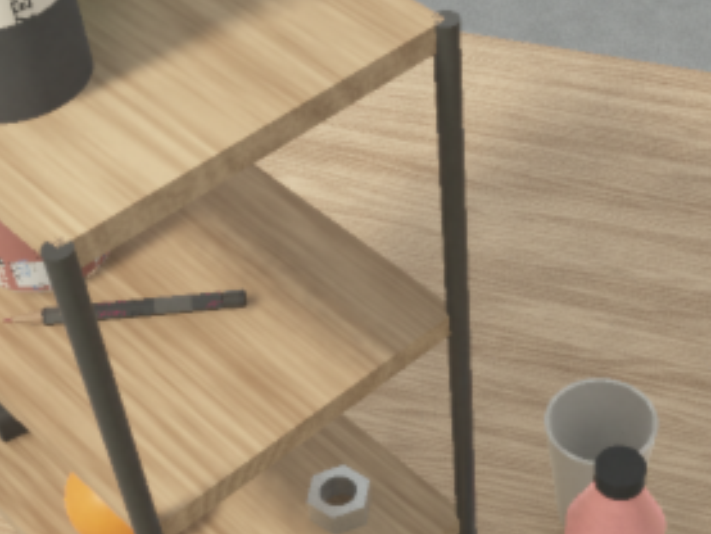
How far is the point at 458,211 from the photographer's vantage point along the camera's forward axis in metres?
0.648

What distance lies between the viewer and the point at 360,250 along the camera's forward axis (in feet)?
2.403

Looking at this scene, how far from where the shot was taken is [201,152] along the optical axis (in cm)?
53.6

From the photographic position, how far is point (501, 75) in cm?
138.4

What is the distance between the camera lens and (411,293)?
708 mm

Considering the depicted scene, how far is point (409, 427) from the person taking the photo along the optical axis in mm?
1088
